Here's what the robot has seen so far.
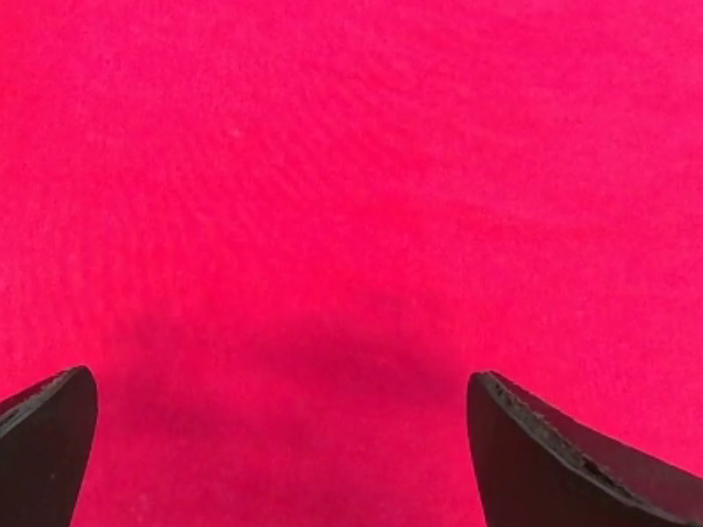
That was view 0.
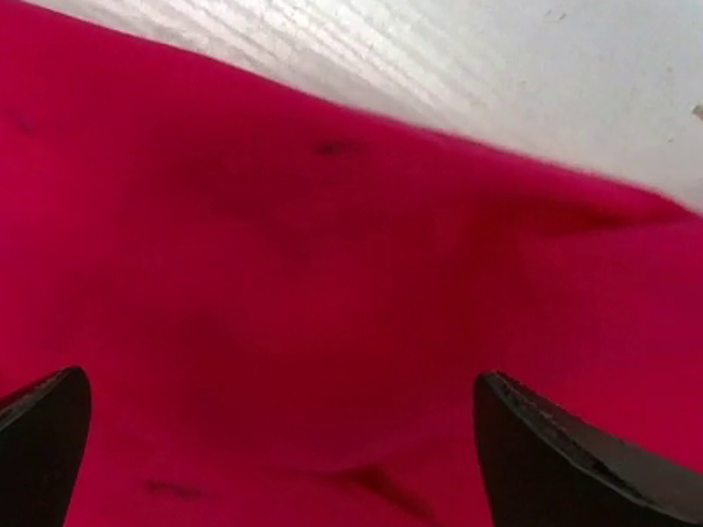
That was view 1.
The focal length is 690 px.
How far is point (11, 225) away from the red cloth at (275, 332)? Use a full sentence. As the crow flies, point (11, 225) to the red cloth at (275, 332) is 8.0 centimetres.
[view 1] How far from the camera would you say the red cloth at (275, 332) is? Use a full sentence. The estimated depth of the red cloth at (275, 332) from the camera is 19.8 centimetres.
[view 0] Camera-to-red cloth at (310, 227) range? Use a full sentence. In camera coordinates, the red cloth at (310, 227) has a depth of 22.7 centimetres.
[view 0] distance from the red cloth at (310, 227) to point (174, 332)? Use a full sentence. The red cloth at (310, 227) and point (174, 332) are 5.5 centimetres apart.
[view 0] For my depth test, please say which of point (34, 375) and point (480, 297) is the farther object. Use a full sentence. Given point (34, 375) and point (480, 297), the farther one from the lens is point (480, 297).
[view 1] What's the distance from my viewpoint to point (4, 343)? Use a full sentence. The z-distance from the camera to point (4, 343) is 19.5 centimetres.
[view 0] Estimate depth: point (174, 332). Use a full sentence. Looking through the camera, point (174, 332) is about 21.7 centimetres away.
